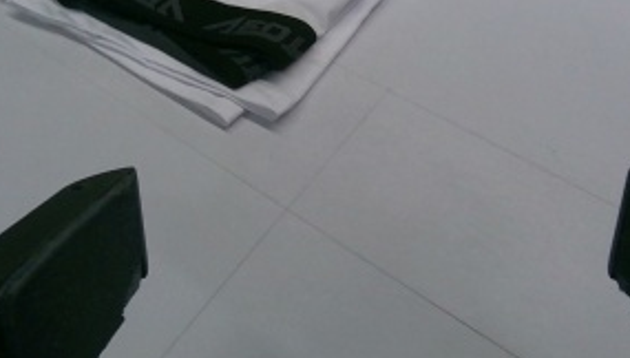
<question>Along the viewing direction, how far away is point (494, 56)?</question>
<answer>0.280 m</answer>
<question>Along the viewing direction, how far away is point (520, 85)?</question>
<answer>0.268 m</answer>
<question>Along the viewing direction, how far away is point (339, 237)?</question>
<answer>0.219 m</answer>
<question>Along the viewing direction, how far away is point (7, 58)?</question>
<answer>0.277 m</answer>
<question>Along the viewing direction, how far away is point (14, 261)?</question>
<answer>0.062 m</answer>
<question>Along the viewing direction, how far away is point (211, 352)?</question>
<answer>0.194 m</answer>
